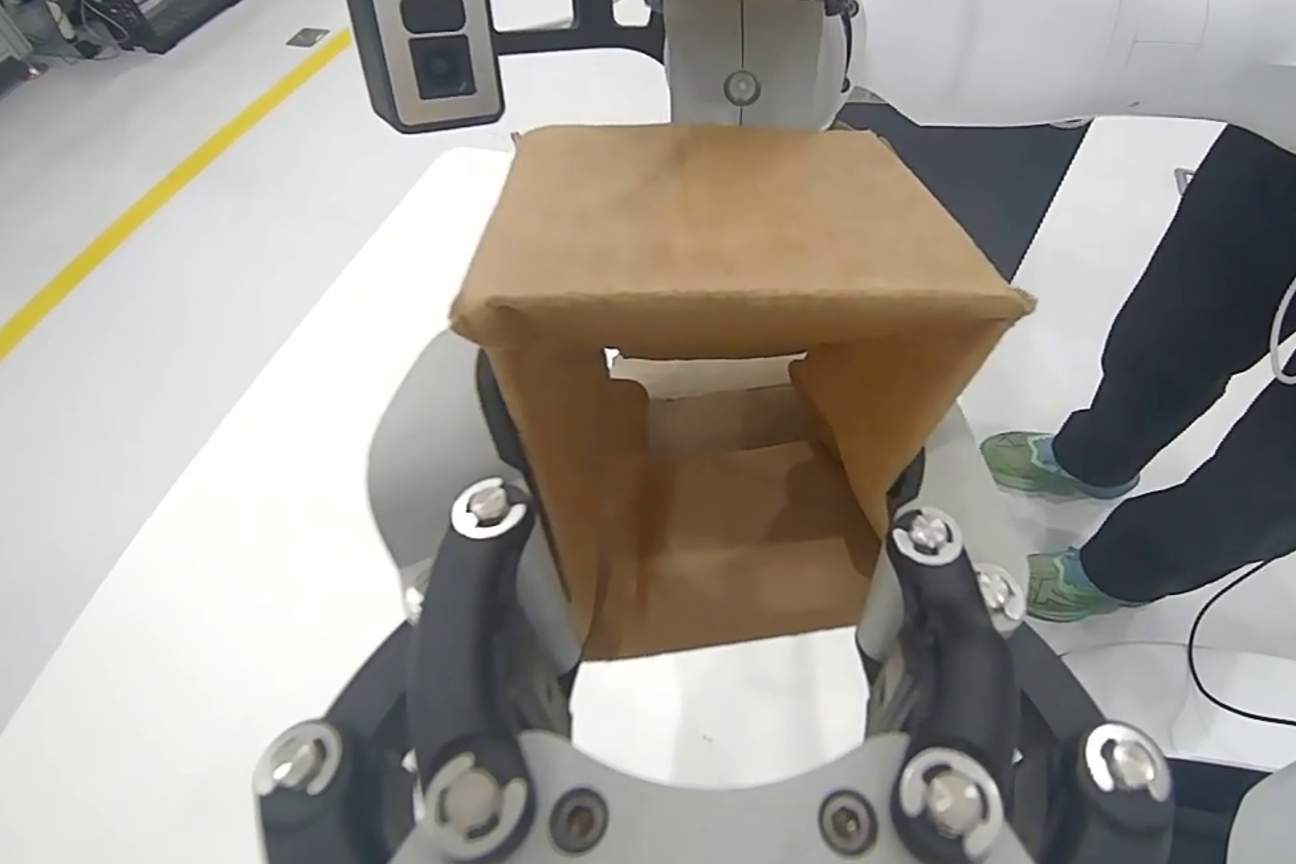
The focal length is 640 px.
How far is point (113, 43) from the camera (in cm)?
218.9
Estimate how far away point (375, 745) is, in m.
0.07
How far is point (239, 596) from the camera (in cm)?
44.2
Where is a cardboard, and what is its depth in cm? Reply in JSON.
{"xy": [791, 304], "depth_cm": 8.1}
